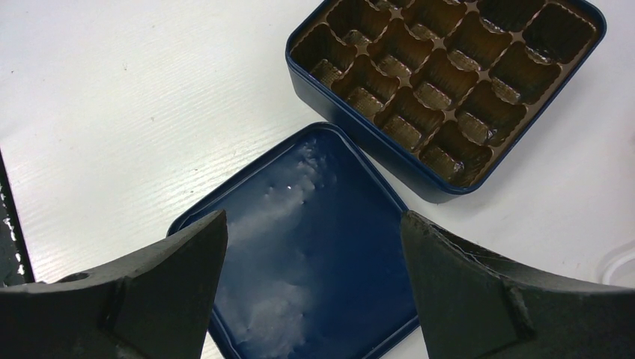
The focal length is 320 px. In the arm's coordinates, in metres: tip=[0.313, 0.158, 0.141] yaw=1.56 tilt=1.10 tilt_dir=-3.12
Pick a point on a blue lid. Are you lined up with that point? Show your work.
Blue lid: pixel (314, 302)
Spot straight below the gripper: (321, 231)
Error right in the picture ≈ -0.006 m
Error up in the picture ≈ -0.058 m
Picture right, in the arm's axes = (cos(yaw), sin(yaw)) = (cos(1.56), sin(1.56)) = (0.011, 1.000)
Picture up, in the arm's axes = (-sin(yaw), cos(yaw)) = (-1.000, 0.011)
Move = error right · picture right + error up · picture up = -0.006 · (0.011, 1.000) + (-0.058) · (-1.000, 0.011) = (0.058, -0.007) m
Target = tip + move = (0.313, 0.158) + (0.058, -0.007) = (0.371, 0.151) m
Distance to move = √(0.058² + (-0.007)²) = 0.058 m
Lined up (within 0.02 m)? 0.058 ≥ 0.02, so no
